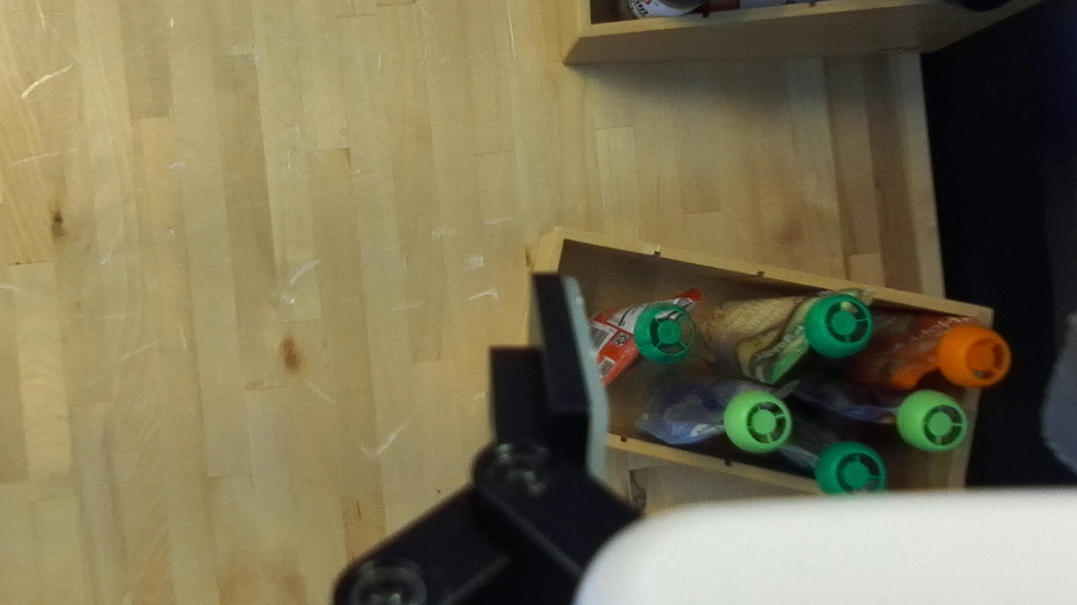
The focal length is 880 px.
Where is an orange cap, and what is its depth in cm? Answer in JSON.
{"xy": [974, 352], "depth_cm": 45.0}
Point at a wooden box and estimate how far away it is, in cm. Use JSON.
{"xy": [631, 273], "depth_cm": 60.4}
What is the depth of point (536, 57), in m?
0.608
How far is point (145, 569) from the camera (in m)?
0.579
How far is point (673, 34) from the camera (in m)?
0.552
